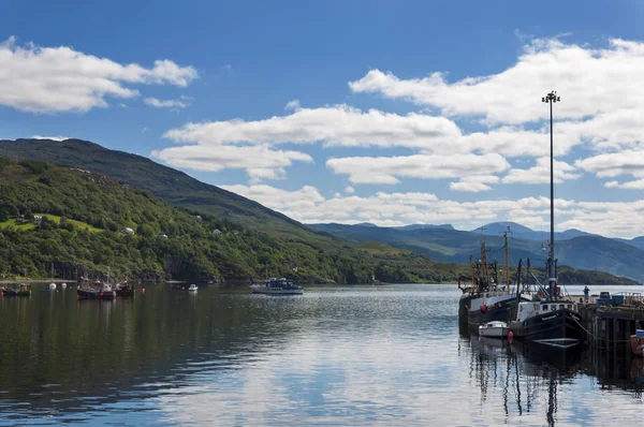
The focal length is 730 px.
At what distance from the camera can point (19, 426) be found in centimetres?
4384

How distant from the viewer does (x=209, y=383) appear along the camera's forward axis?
6106cm

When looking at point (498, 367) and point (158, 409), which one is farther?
point (498, 367)

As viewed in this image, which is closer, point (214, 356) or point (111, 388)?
point (111, 388)

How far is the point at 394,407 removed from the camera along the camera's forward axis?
52188 millimetres

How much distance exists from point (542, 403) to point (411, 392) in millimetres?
10052

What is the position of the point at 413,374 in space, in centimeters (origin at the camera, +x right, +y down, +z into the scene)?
(858, 1511, 6831)

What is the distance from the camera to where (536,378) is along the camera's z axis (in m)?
68.8

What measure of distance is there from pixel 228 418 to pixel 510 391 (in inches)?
1031

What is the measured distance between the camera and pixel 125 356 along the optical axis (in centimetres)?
7781

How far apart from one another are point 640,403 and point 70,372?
47563mm

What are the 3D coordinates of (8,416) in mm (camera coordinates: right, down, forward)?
(-19815, 12838, 46094)

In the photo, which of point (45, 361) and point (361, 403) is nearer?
point (361, 403)

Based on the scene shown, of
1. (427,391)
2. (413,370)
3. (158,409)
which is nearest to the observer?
(158,409)

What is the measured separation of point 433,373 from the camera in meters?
70.1

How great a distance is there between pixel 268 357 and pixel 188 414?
31.3 metres

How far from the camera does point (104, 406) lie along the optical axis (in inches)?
1992

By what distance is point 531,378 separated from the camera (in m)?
68.8

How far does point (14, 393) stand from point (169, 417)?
49.8ft

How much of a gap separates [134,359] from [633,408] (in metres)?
47.5

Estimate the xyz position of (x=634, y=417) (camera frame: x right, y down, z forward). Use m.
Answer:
(21.29, 13.91, 49.69)

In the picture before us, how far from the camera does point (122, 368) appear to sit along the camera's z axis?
68.8 meters

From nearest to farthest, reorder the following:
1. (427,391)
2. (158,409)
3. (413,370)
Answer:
(158,409)
(427,391)
(413,370)
